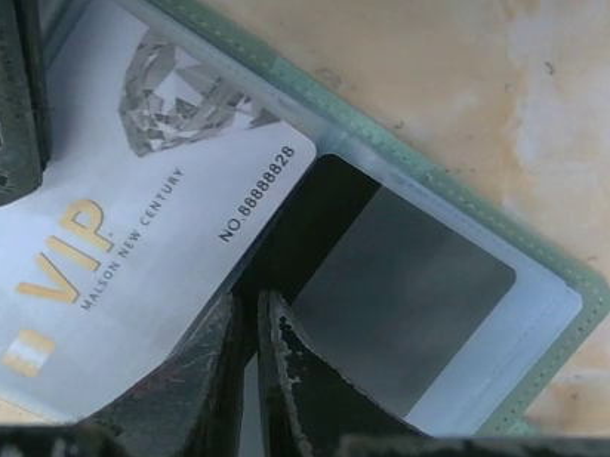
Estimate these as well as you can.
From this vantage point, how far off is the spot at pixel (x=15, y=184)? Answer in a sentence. The scene depth at the spot at pixel (x=15, y=184) is 4.4 inches.
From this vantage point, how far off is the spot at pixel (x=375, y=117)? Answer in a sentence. The scene depth at the spot at pixel (x=375, y=117) is 5.7 inches.
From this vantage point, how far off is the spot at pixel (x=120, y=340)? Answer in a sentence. The scene depth at the spot at pixel (x=120, y=340) is 5.6 inches.
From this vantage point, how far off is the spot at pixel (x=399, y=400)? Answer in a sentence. The scene depth at the spot at pixel (x=399, y=400) is 6.2 inches.
